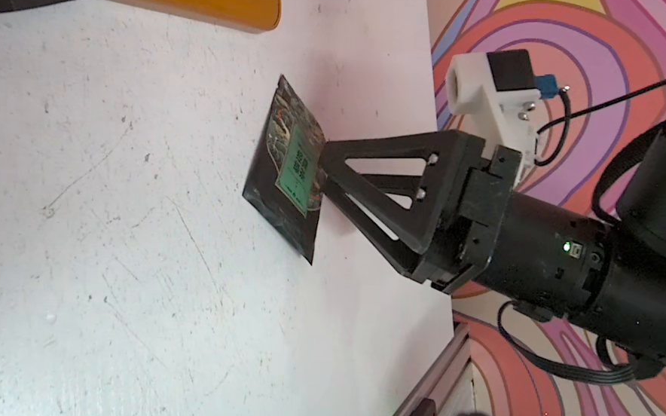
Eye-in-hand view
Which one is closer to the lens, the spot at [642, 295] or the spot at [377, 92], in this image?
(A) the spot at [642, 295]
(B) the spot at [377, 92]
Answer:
(A) the spot at [642, 295]
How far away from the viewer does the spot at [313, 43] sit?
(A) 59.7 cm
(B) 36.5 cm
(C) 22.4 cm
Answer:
(B) 36.5 cm
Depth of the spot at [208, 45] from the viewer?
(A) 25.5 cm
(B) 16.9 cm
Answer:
(A) 25.5 cm
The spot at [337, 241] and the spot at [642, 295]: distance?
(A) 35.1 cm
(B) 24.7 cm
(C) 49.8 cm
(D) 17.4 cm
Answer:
(D) 17.4 cm
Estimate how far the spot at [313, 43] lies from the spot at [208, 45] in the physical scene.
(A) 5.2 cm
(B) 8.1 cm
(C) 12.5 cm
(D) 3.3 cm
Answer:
(C) 12.5 cm
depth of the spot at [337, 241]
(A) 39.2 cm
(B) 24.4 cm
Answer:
(A) 39.2 cm
